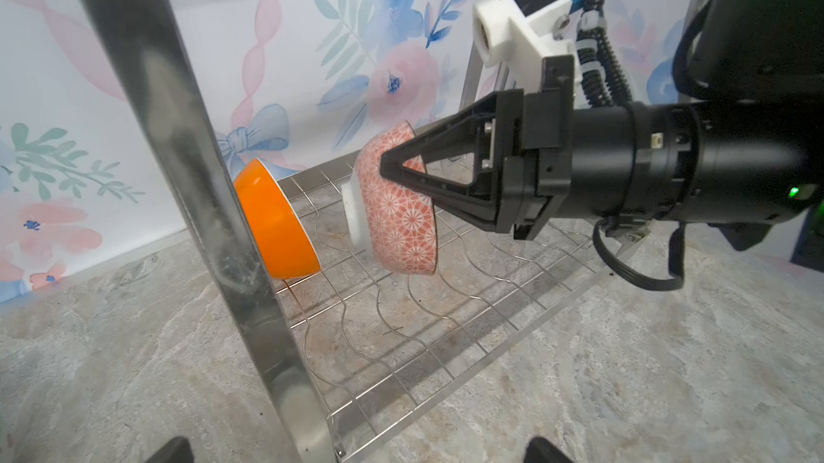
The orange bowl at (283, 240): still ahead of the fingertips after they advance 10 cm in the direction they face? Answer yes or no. Yes.
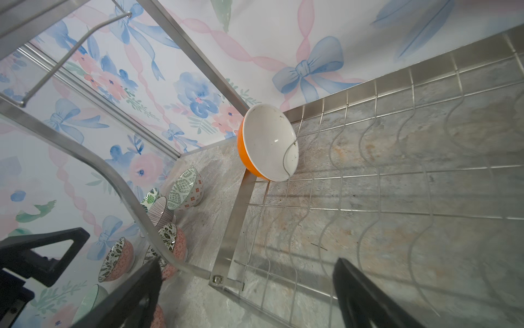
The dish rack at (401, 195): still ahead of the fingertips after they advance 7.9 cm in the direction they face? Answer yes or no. Yes.
